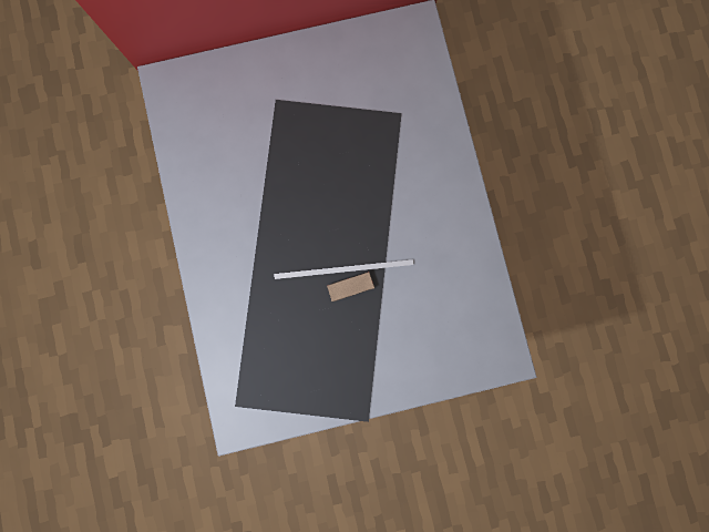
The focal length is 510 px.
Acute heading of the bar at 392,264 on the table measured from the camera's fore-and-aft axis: 82°
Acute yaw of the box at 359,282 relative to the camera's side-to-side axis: 18°
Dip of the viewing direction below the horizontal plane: 84°
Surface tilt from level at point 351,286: 0°
